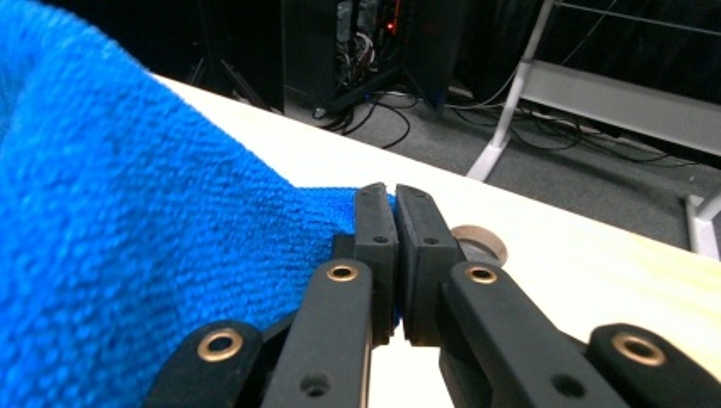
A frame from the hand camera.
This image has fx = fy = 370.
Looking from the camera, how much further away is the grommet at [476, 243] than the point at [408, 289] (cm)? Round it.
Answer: 21 centimetres
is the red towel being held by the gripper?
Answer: the towel is blue, not red
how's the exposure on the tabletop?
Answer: very bright, mostly washed out
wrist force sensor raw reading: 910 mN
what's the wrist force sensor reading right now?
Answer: The wrist force sensor reads 910 mN.
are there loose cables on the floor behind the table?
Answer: yes, black ones
